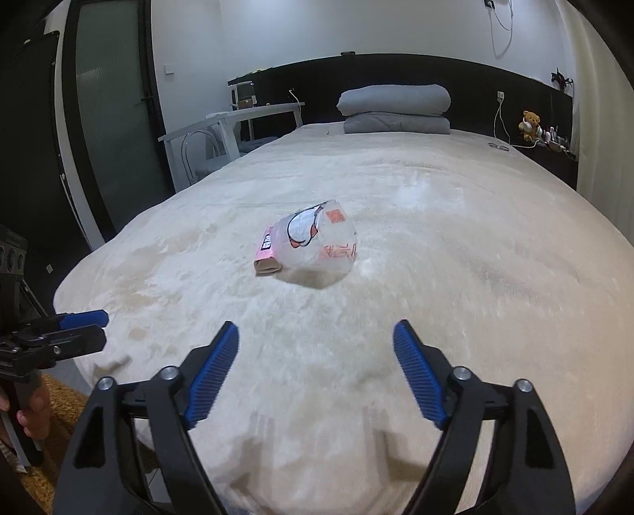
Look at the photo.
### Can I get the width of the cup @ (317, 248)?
65 mm

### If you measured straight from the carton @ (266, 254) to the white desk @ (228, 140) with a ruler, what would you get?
1058 mm

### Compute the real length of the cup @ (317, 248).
95 mm

